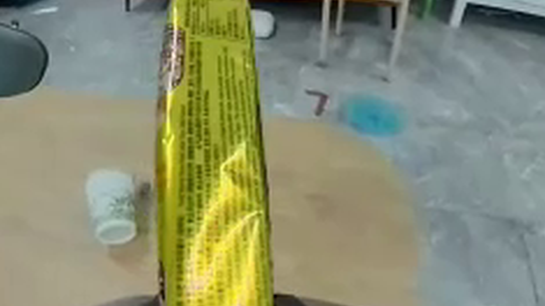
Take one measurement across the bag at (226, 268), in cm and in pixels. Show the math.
Actual span: about 3.2 cm
Edges: (162, 270), (273, 268)
Span in pixels = sqrt((273 - 162)^2 + (270 - 268)^2) = 111 px
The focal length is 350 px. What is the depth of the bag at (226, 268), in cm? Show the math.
Distance from the camera = focal length * actual span / span in pixels = 350 * 3.2 / 111 = 10.1 cm
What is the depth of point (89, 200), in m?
0.454
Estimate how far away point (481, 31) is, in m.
1.694
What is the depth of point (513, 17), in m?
1.822
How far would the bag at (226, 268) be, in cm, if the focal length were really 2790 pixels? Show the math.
Distance from the camera = focal length * actual span / span in pixels = 2790 * 3.2 / 111 = 80.4 cm
